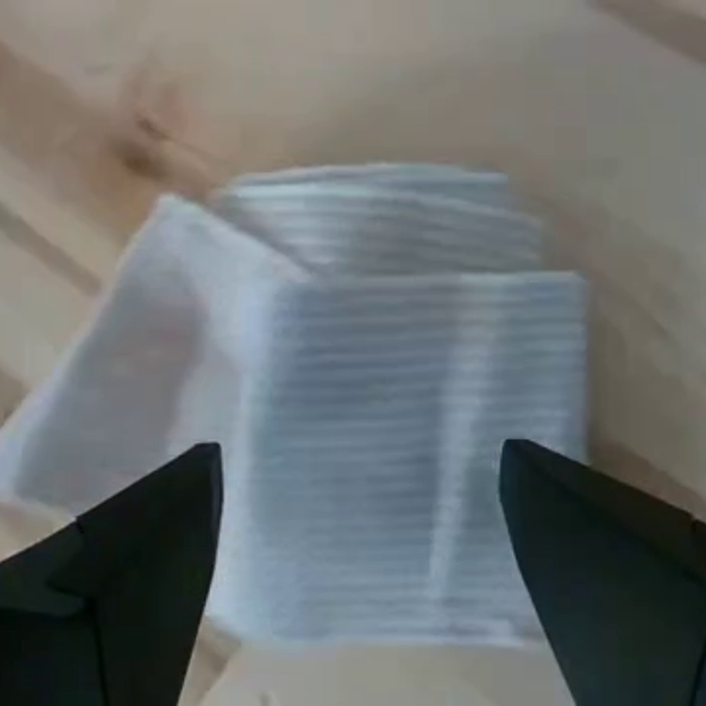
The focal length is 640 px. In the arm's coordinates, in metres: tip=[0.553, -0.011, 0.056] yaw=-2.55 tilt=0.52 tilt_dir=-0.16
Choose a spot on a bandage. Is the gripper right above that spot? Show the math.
Bandage: at (352, 393)
Spot straight below the gripper: (385, 459)
Gap right in the picture: about -0.005 m
Gap up in the picture: about 0.013 m
Picture right, in the arm's axes = (cos(yaw), sin(yaw)) = (cos(-2.55), sin(-2.55)) = (-0.830, -0.558)
Picture up, in the arm's axes = (-sin(yaw), cos(yaw)) = (0.558, -0.830)
Move = gap right * picture right + gap up * picture up = -0.005 * (-0.830, -0.558) + 0.013 * (0.558, -0.830) = (0.011, -0.008) m
Goal = tip + move = (0.553, -0.011) + (0.011, -0.008) = (0.564, -0.019) m
Distance to move = sqrt(0.011^2 + (-0.008)^2) = 0.014 m
Lined up (within 0.02 m)? 0.014 < 0.02, so yes
